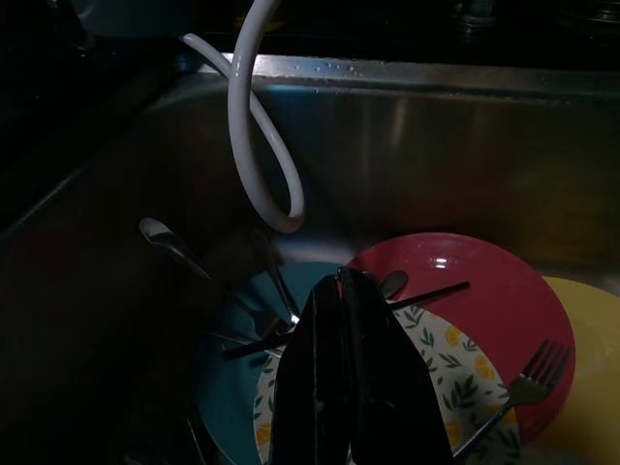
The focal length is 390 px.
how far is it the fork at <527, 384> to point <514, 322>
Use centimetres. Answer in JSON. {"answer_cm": 5.8}
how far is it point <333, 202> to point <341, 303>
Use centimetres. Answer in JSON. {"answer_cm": 31.3}
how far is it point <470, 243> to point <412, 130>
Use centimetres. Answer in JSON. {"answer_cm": 12.7}
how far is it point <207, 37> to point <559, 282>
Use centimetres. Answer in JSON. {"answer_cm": 40.3}
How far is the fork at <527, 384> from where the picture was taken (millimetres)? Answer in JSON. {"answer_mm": 285}
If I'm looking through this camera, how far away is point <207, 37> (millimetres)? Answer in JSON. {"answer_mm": 339}
